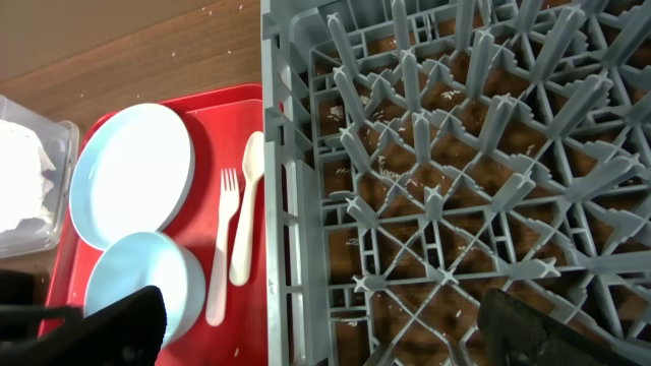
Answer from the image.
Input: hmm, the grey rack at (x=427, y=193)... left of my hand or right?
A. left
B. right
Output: B
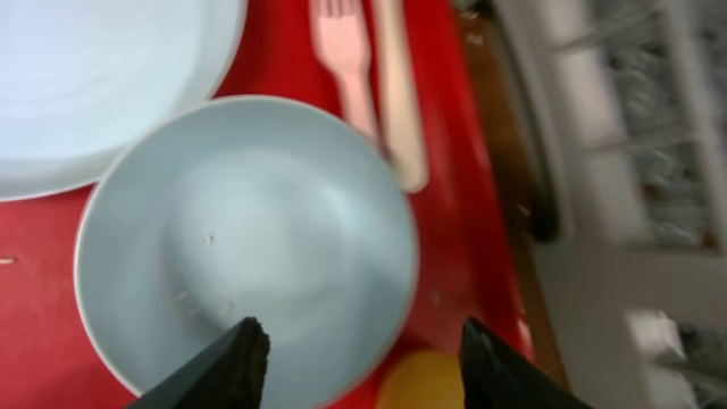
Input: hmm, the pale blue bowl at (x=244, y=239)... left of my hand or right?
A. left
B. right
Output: A
